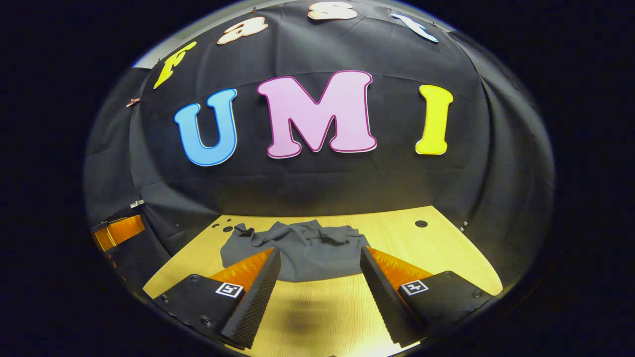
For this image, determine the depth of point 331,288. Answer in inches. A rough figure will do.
About 12 in.

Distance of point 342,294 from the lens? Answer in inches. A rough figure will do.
Around 11 in.

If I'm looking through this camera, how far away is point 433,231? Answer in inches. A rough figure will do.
Around 18 in.

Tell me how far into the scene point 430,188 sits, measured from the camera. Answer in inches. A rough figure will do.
Its depth is about 23 in.

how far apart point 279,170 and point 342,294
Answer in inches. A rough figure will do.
I'd say 19 in.

